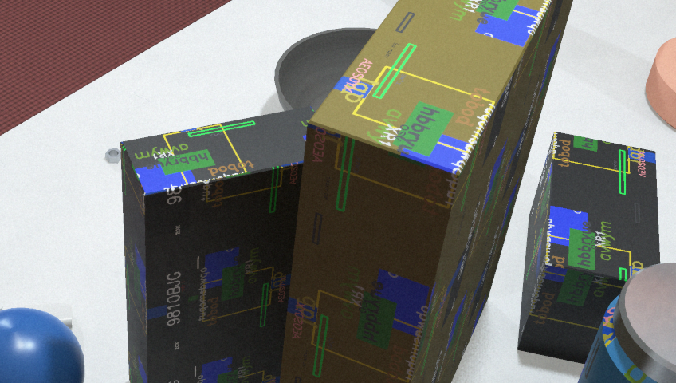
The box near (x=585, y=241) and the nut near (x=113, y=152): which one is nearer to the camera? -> the box
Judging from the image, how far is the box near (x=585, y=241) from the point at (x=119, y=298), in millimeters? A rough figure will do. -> 277 mm
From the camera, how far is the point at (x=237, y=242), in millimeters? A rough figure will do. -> 527 mm
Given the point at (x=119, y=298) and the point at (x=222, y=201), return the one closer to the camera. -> the point at (x=222, y=201)
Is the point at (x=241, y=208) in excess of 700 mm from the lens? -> no
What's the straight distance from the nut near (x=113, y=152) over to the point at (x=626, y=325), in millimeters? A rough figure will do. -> 394 mm
